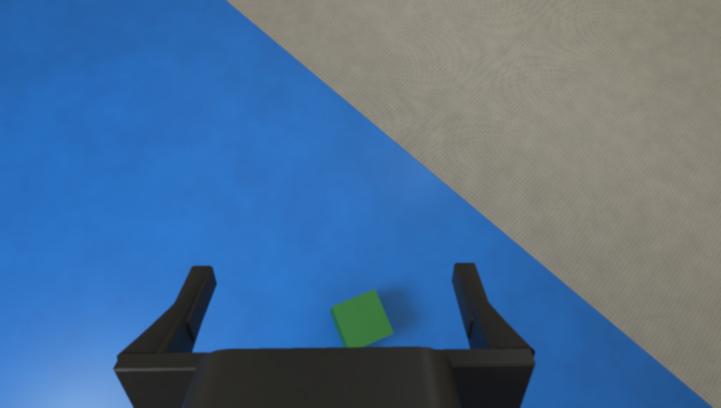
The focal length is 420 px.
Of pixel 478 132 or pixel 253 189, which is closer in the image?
pixel 253 189

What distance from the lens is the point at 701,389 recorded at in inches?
46.15

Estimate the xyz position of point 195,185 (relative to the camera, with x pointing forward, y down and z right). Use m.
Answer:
(0.495, -0.021, -0.193)

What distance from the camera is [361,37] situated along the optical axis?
1.477 m

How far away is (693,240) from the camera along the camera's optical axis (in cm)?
133.6

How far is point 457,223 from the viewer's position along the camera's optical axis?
0.514 meters

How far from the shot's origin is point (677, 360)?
1194mm

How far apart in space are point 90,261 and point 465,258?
1.363ft

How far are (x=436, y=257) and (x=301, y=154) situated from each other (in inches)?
8.15

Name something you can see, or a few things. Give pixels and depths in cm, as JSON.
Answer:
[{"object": "cube", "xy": [360, 320], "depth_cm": 41.6}]

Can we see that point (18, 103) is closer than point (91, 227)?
No

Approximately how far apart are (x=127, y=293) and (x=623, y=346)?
0.551 metres

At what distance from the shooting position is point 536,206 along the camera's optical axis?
1.317 m

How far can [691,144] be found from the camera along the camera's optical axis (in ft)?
4.828

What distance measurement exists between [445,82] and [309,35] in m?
0.493

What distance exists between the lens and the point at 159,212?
1.570ft

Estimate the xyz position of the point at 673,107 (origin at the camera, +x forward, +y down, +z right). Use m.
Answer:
(1.521, -0.347, 1.127)

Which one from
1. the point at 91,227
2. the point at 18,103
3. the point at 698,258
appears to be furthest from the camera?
the point at 698,258
